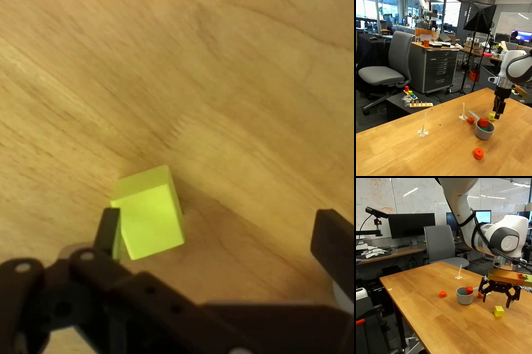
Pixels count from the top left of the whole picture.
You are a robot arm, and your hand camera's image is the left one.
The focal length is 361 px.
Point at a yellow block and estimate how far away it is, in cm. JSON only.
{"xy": [152, 216], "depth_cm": 16.9}
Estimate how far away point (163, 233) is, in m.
0.173
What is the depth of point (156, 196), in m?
0.166
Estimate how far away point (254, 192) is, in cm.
20.7
